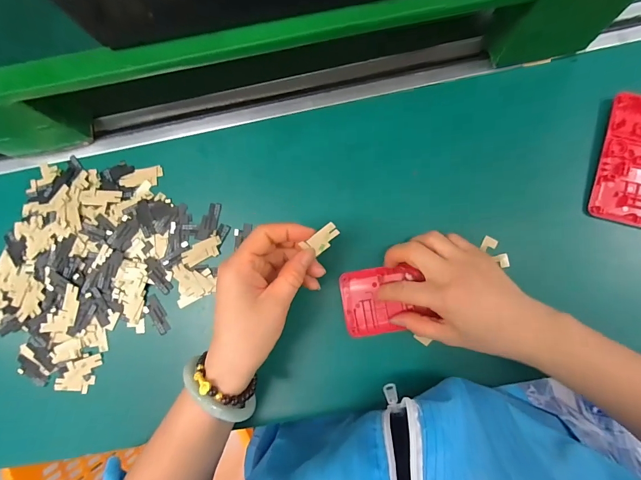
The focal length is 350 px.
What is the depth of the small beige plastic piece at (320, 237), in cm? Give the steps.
Edges: (302, 246), (333, 223)
Actual size ≈ 3.1 cm
Size in the image = sqrt((333 - 302)^2 + (246 - 223)^2) = 39 px
Depth = focal length * actual size / size in the image = 350 * 3.1 / 39 = 27.8 cm
